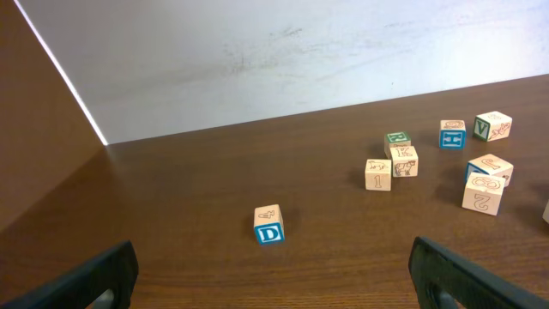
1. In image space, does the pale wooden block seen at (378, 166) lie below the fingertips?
No.
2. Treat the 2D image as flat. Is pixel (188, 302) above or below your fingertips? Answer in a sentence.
In the 2D image, pixel (188, 302) is below the fingertips.
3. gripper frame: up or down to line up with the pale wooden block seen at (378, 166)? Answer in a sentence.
For pointing at the pale wooden block seen at (378, 166), the required vertical shift in the tool frame is down.
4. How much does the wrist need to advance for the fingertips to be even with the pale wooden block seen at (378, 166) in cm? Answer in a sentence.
Only counting the approach direction, the pale wooden block seen at (378, 166) is forward of the fingertip plane by 23.8 cm.
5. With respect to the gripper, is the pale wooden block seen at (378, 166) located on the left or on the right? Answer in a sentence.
The pale wooden block seen at (378, 166) lies to the gripper's right.
